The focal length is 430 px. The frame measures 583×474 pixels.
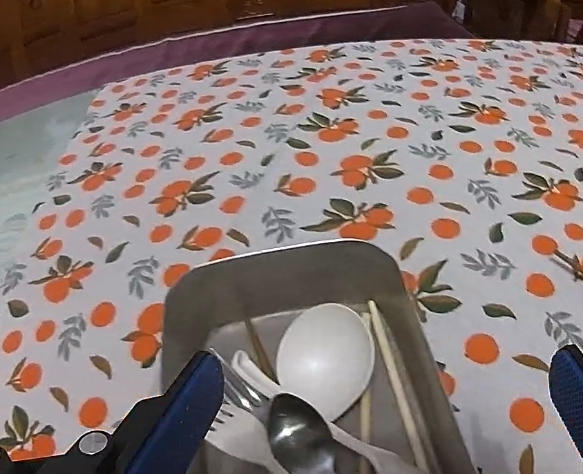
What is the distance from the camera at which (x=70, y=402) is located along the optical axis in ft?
0.767

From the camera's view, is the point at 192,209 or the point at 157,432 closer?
the point at 157,432

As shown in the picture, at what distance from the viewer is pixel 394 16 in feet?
3.276

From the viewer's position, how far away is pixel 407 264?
27.7 centimetres

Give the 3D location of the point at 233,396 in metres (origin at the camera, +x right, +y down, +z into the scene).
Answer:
(-0.034, 0.084, 0.216)

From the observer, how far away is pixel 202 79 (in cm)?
54.8

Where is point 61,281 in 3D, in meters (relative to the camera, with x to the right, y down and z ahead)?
(-0.188, 0.035, 0.307)

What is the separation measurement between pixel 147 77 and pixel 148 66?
1.383 feet

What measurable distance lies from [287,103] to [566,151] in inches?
11.94

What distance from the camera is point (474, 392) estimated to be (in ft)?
0.676

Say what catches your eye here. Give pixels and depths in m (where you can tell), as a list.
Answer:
- steel spoon [299,429]: 0.173 m
- fork [240,401]
- metal tray [278,256]: 0.231 m
- purple cushion [320,32]: 0.956 m
- white ladle [327,353]: 0.212 m

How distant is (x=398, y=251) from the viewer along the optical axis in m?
0.287

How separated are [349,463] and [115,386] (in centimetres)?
15.0

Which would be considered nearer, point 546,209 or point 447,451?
point 447,451

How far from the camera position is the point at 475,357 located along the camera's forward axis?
0.221 meters

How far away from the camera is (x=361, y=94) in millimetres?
463

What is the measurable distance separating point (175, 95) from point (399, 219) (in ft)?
1.181
